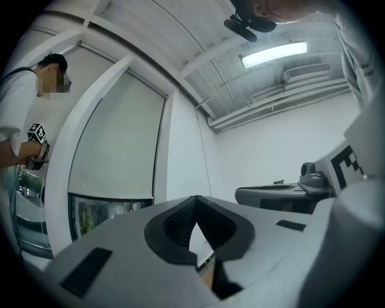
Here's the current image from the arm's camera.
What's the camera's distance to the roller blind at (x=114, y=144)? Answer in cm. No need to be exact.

63 centimeters

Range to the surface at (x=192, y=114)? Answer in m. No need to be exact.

1.52 meters

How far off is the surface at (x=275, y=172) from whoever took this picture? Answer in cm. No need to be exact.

131 centimeters

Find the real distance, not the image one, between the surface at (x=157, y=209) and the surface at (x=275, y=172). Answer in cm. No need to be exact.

201 centimeters

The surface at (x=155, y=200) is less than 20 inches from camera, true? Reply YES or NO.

NO

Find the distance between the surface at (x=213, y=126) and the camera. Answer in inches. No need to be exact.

82 inches

